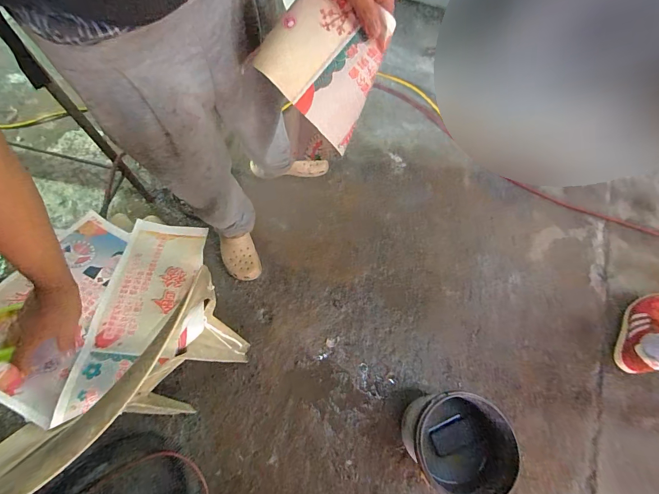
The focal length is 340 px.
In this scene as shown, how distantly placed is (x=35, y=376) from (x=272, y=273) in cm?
71.1

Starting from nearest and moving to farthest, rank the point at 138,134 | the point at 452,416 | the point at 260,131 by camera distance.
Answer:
the point at 138,134, the point at 260,131, the point at 452,416

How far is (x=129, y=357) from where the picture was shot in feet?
1.97

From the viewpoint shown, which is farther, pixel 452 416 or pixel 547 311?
pixel 547 311

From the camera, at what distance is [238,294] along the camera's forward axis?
1.14 metres

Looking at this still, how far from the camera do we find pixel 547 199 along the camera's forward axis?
54.36 inches

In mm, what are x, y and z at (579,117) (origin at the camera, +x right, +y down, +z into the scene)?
(939, -493, 1344)

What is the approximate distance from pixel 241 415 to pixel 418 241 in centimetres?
82.8

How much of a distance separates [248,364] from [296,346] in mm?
160

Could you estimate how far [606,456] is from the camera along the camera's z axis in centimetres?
108.1

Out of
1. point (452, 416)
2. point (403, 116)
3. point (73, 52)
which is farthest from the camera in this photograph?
point (403, 116)

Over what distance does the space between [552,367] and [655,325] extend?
0.31m

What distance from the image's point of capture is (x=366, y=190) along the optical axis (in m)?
1.32

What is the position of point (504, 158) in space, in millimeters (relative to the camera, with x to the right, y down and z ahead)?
(795, -408, 1609)

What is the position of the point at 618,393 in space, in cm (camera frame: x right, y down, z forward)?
(88.8, 45.3, 113.1)

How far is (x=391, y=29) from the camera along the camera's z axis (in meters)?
0.42

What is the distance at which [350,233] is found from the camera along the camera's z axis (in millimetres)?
1253

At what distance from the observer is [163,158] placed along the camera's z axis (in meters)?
0.55

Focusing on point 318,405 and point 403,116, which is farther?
point 403,116

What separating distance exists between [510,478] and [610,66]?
1.35 metres

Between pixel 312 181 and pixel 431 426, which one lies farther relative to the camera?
pixel 312 181

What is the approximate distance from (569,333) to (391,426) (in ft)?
2.17

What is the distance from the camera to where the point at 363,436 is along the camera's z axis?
1.02 meters
